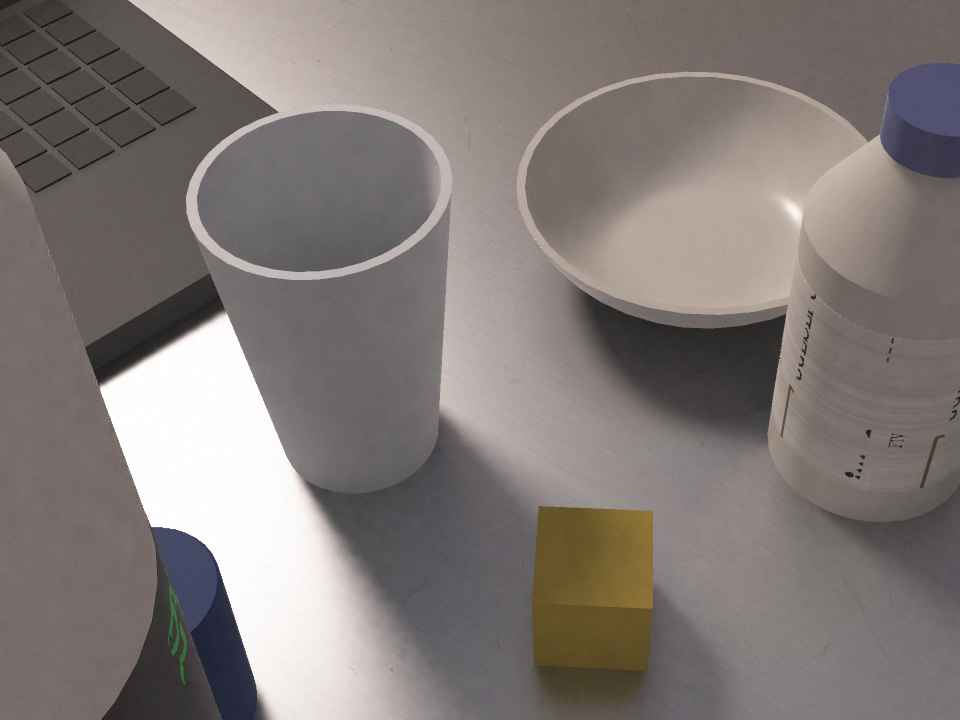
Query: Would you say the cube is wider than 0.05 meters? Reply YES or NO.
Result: NO
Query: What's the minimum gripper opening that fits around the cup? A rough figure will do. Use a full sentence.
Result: The cup measures 0.06 meters across.
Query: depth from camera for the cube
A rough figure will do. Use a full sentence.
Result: The estimated depth of the cube from the camera is 0.38 meters.
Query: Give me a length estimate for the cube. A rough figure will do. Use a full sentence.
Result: The object referred to as the cube is roughly 0.04 meters long.
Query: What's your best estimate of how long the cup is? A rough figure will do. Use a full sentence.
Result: End to end, the cup spans about 0.12 meters.
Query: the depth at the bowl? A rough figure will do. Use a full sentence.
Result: The bowl has a depth from the camera of 0.53 meters.
